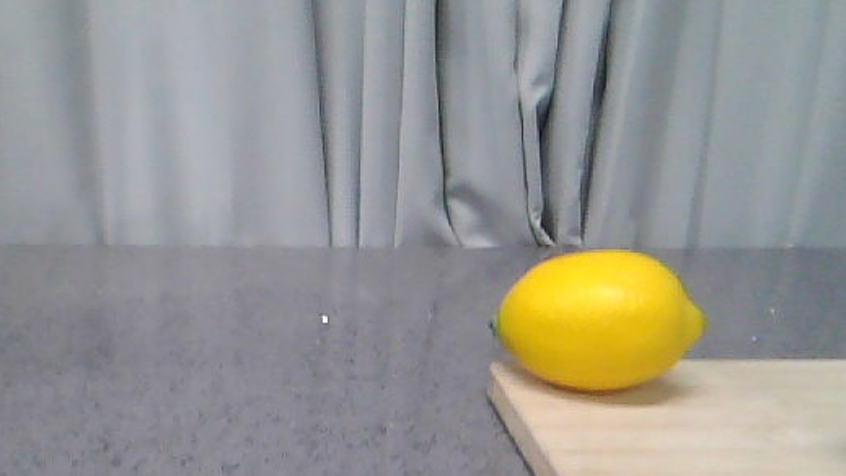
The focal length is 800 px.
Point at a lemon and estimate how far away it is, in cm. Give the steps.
Location: (595, 320)
Edge pixels: (542, 377), (657, 261)
Apparent size = √((657 − 542)² + (377 − 261)²) = 163 px
Physical size ≈ 7.1 cm
Distance from the camera = focal length × physical size / apparent size = 800 × 7.1 / 163 = 34.8 cm
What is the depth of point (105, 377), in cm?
42.5
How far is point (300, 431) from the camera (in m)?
0.37
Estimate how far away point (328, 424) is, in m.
0.38
